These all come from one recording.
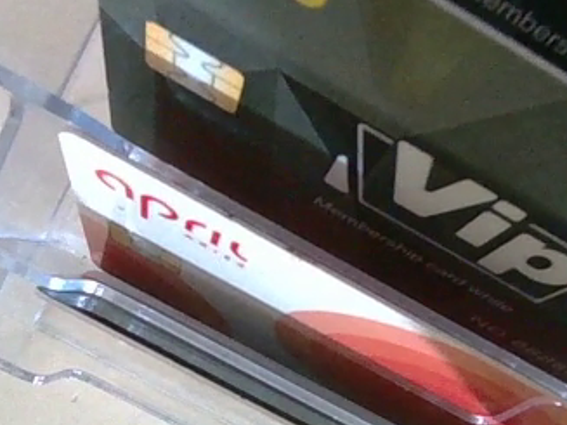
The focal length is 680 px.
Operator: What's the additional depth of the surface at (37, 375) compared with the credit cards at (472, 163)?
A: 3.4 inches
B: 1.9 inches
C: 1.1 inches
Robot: A
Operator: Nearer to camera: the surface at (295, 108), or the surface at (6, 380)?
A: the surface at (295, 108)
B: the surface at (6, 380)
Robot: A
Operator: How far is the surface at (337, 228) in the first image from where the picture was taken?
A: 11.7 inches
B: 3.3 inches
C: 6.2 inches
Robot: B
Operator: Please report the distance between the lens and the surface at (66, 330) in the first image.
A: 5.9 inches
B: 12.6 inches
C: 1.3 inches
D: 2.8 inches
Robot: A
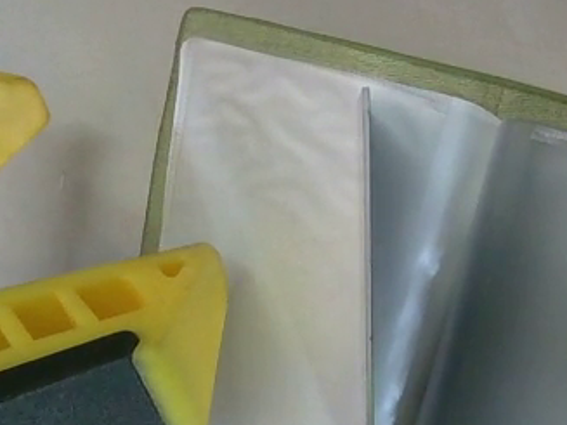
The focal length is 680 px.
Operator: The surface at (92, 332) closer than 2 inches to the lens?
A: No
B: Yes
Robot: A
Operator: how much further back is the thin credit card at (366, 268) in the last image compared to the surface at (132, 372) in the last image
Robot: 1.1 inches
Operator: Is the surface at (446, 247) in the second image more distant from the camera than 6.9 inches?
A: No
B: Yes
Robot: A
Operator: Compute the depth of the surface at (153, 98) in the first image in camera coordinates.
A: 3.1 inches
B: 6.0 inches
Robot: A
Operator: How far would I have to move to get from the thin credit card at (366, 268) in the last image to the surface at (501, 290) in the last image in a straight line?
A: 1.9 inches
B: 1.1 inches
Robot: B
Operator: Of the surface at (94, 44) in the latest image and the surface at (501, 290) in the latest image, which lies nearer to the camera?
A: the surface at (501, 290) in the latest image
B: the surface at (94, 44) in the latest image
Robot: A
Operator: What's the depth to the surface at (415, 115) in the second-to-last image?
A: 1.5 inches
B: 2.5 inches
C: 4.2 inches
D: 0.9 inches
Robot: B
